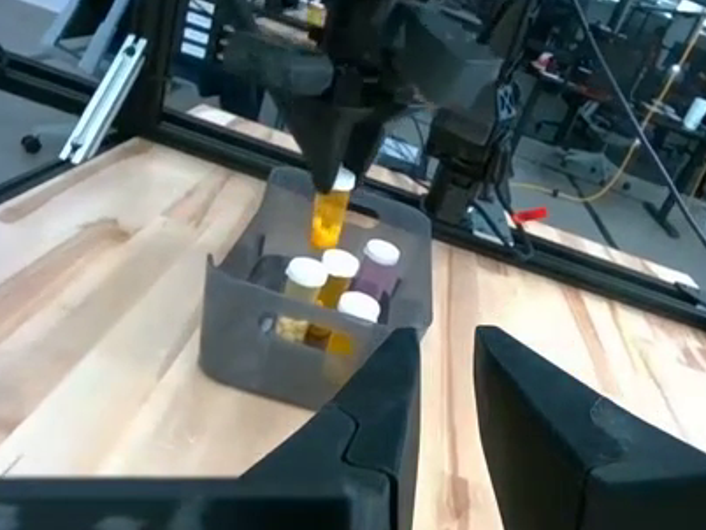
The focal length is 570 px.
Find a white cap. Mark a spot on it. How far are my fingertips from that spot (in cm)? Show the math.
Where the fingertips would meet: pixel (459, 356), depth ~ 10.9 cm
White cap: pixel (360, 306), depth ~ 36.1 cm
Forward = object depth - fingertip depth = 36.1 - 10.9 = 25.2 cm
Right of the fingertips ~ -3.8 cm
Down from the fingertips ~ 1.1 cm
Distance = sqrt(forward**2 + right**2 + down**2) = sqrt(25.2**2 + (-3.8)**2 + 1.1**2) = 25.5 cm
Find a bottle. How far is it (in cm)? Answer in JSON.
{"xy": [329, 204], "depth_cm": 40.0}
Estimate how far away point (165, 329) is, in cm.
38.2
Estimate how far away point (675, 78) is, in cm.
428.0
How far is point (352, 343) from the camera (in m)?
0.336
